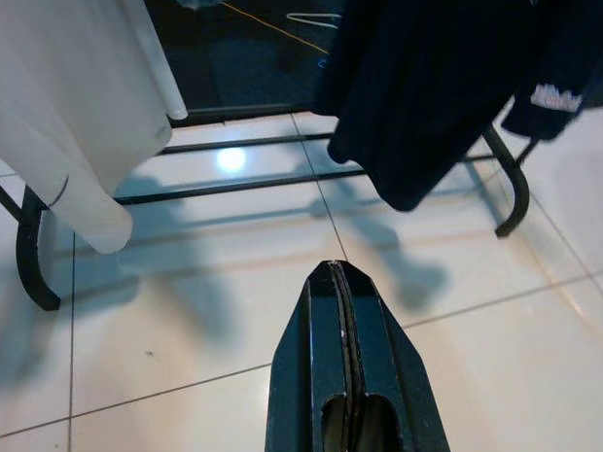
Q1. is point <479, 309> behind point <339, 295> depth-wise
A1. yes

Q2. Is it point <357, 324> or point <168, 322> that's farther from the camera?
A2. point <168, 322>

Q3. Tell me how far into the scene point <127, 422> sits, measured from the camera.
A3. about 27.1 inches

Q4. Distance, point <325, 105> to point <357, 324>?
A4. about 24.1 inches

Q5. Point <479, 206> — depth?
A5. about 37.5 inches

Q6. Find the distance between point <168, 322> and point <339, 295>.
A6. about 30.3 inches

